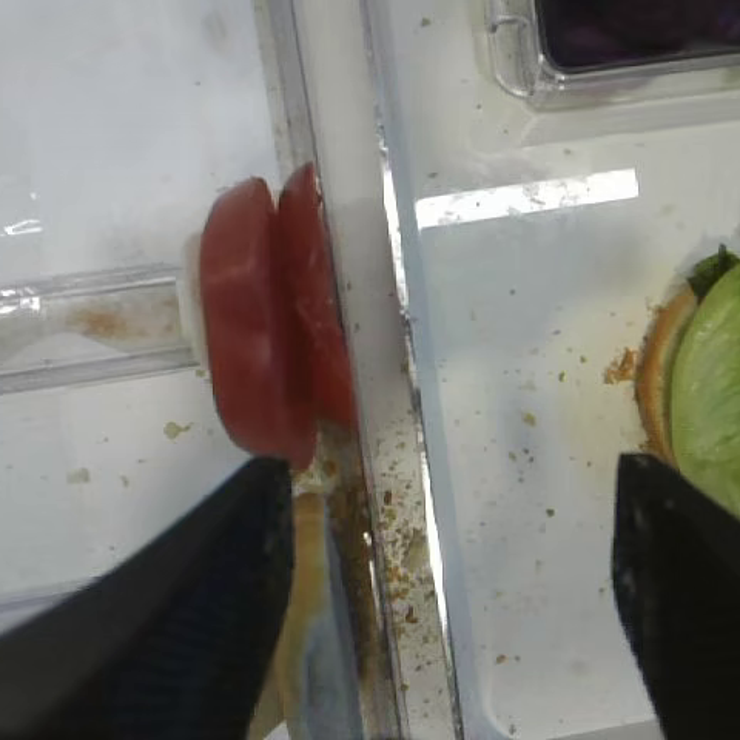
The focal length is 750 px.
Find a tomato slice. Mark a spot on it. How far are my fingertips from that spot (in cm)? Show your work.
Where the fingertips would meet: at (455, 507), depth ≈ 12.1 cm
Tomato slice: at (301, 227), depth ≈ 20.3 cm
Ahead = object depth - fingertip depth = 20.3 - 12.1 = 8.2 cm
Right of the fingertips ≈ -4.1 cm
Down from the fingertips ≈ -5.6 cm
Distance = √(ahead² + right² + down²) = √(8.2² + (-4.1)² + (-5.6)²) = 10.7 cm
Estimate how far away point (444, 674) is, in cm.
26.7
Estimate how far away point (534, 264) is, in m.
0.269
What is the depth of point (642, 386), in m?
0.265
